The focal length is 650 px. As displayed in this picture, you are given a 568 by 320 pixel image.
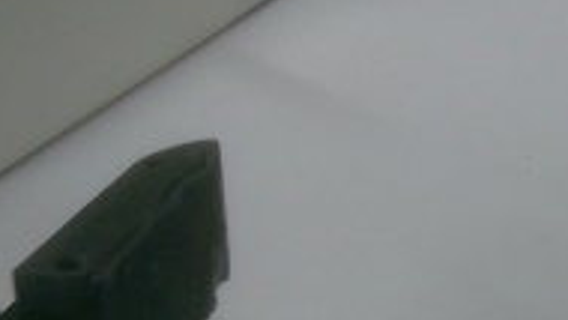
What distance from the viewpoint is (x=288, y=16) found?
16.96 inches

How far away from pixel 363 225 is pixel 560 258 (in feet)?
0.278

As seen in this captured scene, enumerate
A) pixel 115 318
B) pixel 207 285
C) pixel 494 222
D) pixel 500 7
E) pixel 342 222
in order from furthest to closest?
pixel 500 7, pixel 342 222, pixel 494 222, pixel 207 285, pixel 115 318

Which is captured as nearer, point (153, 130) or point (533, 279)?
point (533, 279)

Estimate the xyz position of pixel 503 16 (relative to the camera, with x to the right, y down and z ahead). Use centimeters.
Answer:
(12.5, -8.2, 35.4)

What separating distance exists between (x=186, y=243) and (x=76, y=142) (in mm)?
335

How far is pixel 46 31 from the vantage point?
0.377 metres

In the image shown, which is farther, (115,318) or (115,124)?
(115,124)

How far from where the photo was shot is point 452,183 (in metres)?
0.280

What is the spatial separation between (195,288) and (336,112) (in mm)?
259

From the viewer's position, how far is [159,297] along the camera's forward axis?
0.081 metres

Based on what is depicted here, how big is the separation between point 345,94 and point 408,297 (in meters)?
0.136

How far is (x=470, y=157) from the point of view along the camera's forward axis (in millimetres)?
287

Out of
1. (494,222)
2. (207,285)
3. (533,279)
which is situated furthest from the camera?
(494,222)

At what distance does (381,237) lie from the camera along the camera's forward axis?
0.898 ft

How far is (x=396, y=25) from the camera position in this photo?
15.07 inches

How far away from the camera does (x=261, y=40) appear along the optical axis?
42.1 centimetres

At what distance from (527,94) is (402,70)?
7.3 cm

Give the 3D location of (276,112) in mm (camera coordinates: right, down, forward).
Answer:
(-3, -26, 361)

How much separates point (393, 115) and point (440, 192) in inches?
2.39

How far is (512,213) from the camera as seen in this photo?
0.257 m

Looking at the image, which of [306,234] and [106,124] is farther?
[106,124]

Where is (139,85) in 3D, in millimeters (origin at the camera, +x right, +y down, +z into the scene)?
(-88, -47, 428)
